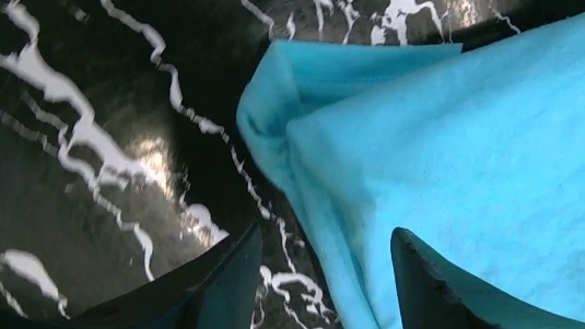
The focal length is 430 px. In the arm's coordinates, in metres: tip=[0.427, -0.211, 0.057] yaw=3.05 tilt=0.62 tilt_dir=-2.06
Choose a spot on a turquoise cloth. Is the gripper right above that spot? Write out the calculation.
Turquoise cloth: pixel (523, 151)
Going straight down, the gripper lands at: (310, 211)
Offset right in the picture ≈ 0.082 m
Offset up in the picture ≈ 0.026 m
Picture right, in the arm's axes = (cos(yaw), sin(yaw)) = (cos(3.05), sin(3.05)) = (-0.996, 0.091)
Picture up, in the arm's axes = (-sin(yaw), cos(yaw)) = (-0.091, -0.996)
Move = offset right × picture right + offset up × picture up = 0.082 × (-0.996, 0.091) + 0.026 × (-0.091, -0.996) = (-0.084, -0.018) m
Target = tip + move = (0.427, -0.211) + (-0.084, -0.018) = (0.343, -0.229) m
Length of the move = √((-0.084)² + (-0.018)²) = 0.086 m
Lined up (within 0.02 m)? 0.086 ≥ 0.02, so no
